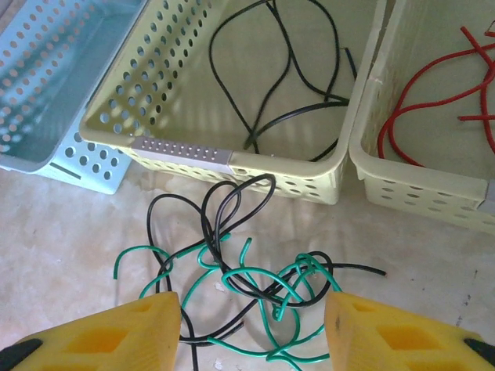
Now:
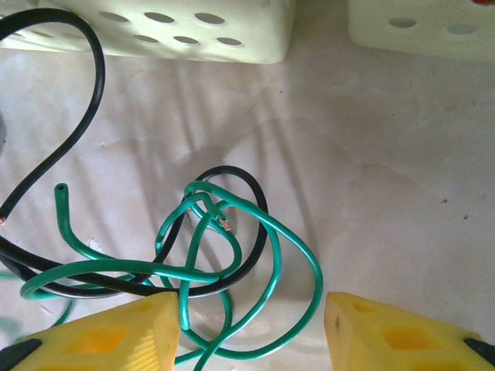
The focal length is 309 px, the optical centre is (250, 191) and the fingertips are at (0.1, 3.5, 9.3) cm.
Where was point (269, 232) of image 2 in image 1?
[330, 284]
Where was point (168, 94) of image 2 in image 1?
[278, 212]
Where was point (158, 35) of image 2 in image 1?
[284, 187]
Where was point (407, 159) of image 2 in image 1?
[393, 257]
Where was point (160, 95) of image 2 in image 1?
[274, 212]
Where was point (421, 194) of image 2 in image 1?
[401, 275]
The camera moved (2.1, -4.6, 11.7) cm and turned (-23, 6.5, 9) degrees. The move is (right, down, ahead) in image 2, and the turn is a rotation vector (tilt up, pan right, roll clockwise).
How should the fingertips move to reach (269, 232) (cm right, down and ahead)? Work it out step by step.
In image 1: (330, 284)
Lens distortion: small
With the camera's turn undone = (330, 284) rotated by (23, -6.5, -9) degrees = (295, 147)
Shift in y = 147 − 232 = -85 px
Pixels from centre = 147 − 191 = -44 px
Depth = (focal length × move down − pixels from centre × move ahead) / shift = (309 × (-4.6) − (-44) × 11.7) / (-85) = (-1421.4 − (-514.8)) / (-85) = -906.6 / (-85) = 10.7 cm
Right of the camera = (x − centre x) × depth / focal length = (269 − 250) × 10.7 / 309 = 0.7 cm
Down from the camera = (y − centre y) × depth / focal length = (232 − 191) × 10.7 / 309 = 1.4 cm
From the fingertips = (right, down, depth) − fingertips = (0.7, 1.4, 10.7) − (0.1, 3.5, 9.3) = (0.6, -2.1, 1.4) cm
Would the fingertips close on that exact spot? no
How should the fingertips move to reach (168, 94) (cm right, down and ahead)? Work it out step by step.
In image 1: (278, 212)
Lens distortion: small
With the camera's turn undone = (278, 212) rotated by (23, -6.5, -9) degrees = (236, 82)
Shift in x = 236 − 168 = 68 px
Pixels from centre = 236 − 250 = -14 px
Depth = (focal length × move right − pixels from centre × move ahead) / shift = (309 × 2.1 − (-14) × 11.7) / 68 = (648.9 − (-163.8)) / 68 = 812.7 / 68 = 12.0 cm
Right of the camera = (x − centre x) × depth / focal length = (168 − 250) × 12.0 / 309 = -3.2 cm
Down from the camera = (y − centre y) × depth / focal length = (94 − 191) × 12.0 / 309 = -3.8 cm
From the fingertips = (right, down, depth) − fingertips = (-3.2, -3.8, 12.0) − (0.1, 3.5, 9.3) = (-3.3, -7.3, 2.7) cm
Would the fingertips close on that exact spot? no
